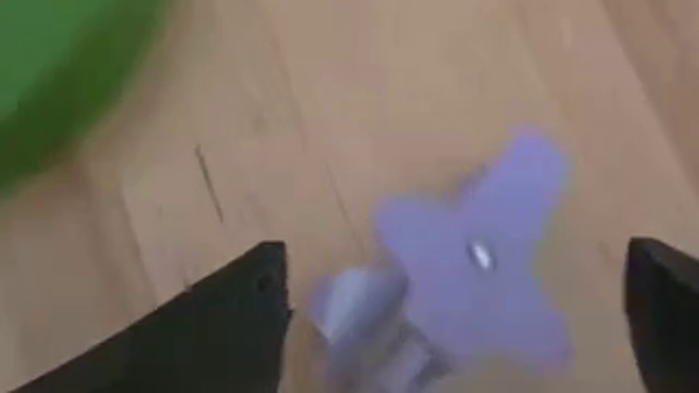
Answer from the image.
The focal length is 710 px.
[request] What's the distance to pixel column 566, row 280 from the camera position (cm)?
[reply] 13.9 cm
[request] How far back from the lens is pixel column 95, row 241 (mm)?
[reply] 138 mm
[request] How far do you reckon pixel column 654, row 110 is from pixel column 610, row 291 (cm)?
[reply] 4.0 cm
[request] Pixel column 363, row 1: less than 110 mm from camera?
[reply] no
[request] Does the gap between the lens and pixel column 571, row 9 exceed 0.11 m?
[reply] yes
